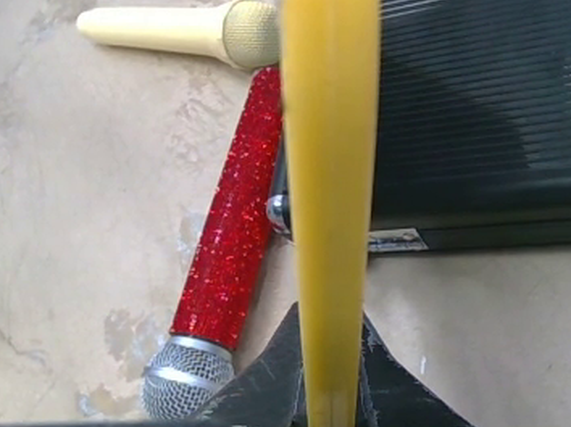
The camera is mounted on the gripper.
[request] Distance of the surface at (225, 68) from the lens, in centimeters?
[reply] About 49.8 cm.
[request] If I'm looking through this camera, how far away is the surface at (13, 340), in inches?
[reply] Maybe 18.7 in.
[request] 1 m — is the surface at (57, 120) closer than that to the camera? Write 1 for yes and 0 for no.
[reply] 1
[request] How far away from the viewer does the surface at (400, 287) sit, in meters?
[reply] 0.340 m.
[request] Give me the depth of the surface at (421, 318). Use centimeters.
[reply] Depth: 32.6 cm.
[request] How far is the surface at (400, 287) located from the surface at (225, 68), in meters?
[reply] Straight line: 0.244 m.
